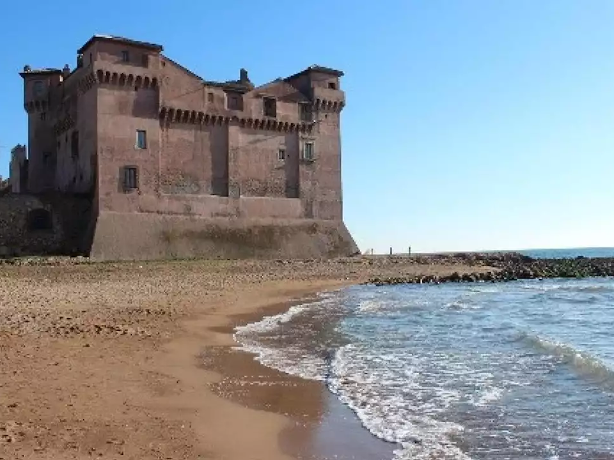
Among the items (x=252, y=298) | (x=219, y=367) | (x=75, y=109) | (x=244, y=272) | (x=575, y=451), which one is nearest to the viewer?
(x=575, y=451)

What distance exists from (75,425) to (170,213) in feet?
117

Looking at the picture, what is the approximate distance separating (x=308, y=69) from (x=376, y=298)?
2743cm

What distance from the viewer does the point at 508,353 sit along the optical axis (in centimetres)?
1337

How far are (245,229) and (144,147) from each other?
835 centimetres

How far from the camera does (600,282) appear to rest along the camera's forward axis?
1569 inches

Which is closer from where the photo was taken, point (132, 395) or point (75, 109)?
point (132, 395)

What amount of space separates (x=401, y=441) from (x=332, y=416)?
1.30 m

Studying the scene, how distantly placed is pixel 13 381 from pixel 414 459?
5271mm

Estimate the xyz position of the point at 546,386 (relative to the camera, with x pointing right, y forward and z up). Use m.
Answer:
(3.61, 10.09, -2.37)

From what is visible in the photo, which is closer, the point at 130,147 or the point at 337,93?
the point at 130,147

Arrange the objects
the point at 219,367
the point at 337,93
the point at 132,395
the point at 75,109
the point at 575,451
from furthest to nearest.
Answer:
the point at 337,93
the point at 75,109
the point at 219,367
the point at 132,395
the point at 575,451

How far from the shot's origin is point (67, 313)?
16.7m

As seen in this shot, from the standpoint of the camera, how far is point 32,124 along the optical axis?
46640 millimetres

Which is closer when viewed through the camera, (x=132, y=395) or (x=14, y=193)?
(x=132, y=395)

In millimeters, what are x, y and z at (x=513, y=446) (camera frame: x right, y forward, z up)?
(2177, 7054, -2278)

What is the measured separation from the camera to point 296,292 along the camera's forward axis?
93.9ft

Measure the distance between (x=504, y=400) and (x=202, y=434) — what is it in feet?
14.2

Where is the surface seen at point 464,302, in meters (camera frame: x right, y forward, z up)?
(5.93, 25.26, -2.73)

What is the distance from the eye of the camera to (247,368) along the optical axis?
11460 mm

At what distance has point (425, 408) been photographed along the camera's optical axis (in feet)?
28.7

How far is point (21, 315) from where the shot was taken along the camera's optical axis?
15.5 meters

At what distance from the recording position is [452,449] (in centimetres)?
694
